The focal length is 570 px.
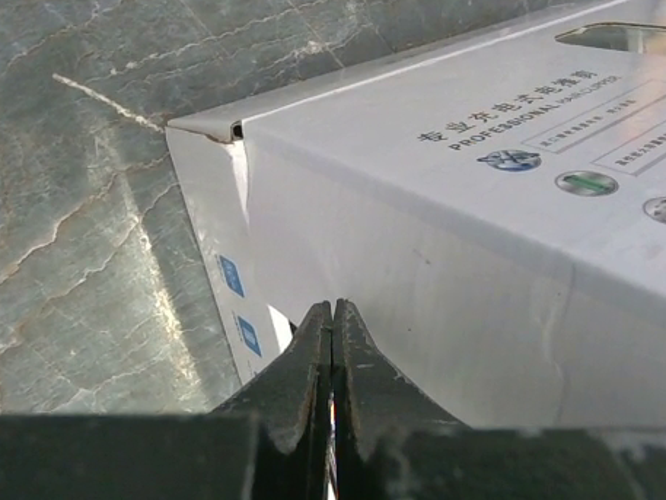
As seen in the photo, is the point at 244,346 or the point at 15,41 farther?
the point at 244,346

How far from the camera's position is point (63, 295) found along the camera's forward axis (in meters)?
0.22

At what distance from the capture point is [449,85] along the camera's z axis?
0.20 meters

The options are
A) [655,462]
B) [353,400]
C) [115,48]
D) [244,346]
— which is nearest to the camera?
[655,462]

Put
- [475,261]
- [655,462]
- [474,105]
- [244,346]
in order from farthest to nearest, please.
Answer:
[244,346] > [474,105] > [475,261] > [655,462]

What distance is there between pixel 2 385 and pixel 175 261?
8.0cm

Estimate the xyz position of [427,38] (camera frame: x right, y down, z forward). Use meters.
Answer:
(0.051, -0.114, 0.305)

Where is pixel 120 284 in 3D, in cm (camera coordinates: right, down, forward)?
(-8.7, 1.4, 23.4)

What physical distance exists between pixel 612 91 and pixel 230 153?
0.12m

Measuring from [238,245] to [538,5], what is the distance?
0.874 feet

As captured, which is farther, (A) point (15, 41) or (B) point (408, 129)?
(A) point (15, 41)

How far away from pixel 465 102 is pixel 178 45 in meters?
0.12

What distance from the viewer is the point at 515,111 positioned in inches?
6.75

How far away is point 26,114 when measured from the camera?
19.9 cm

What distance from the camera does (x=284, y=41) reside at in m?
0.25

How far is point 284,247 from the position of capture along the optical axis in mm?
188

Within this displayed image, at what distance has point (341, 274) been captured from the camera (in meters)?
0.17

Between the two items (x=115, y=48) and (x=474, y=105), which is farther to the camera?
(x=115, y=48)

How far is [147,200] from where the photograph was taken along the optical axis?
23.3 centimetres

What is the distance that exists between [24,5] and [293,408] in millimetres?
182

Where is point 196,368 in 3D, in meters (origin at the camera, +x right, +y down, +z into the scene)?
(-0.063, 0.054, 0.266)

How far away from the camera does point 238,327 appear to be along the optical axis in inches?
9.95

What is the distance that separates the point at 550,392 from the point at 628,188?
1.87 inches
